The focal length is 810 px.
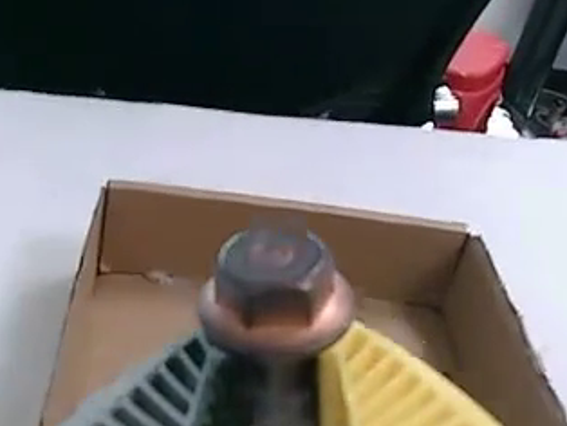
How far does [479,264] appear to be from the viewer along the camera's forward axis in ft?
1.084

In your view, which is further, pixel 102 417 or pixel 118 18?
pixel 118 18

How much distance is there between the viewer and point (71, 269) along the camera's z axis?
33.9cm

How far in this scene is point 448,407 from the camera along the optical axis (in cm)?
9.9

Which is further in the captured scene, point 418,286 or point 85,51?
point 85,51

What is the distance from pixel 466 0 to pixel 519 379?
16.24 inches

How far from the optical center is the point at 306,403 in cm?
12.0

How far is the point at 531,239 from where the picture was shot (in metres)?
0.430

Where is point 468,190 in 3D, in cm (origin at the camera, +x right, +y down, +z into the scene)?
(10.5, -1.3, 45.9)

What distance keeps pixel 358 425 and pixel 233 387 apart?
0.022 meters

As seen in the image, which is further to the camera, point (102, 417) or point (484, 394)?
point (484, 394)

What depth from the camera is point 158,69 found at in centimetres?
61.2

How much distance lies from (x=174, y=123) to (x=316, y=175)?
0.086 m

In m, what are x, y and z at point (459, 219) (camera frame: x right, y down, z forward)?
(0.094, 0.003, 0.431)

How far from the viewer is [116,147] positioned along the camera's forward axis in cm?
42.1

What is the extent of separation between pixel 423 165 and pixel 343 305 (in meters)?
0.372

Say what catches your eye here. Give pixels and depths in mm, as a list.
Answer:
- copper-coloured bolt [277,289]: 105 mm

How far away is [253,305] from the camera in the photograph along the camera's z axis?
0.350 feet
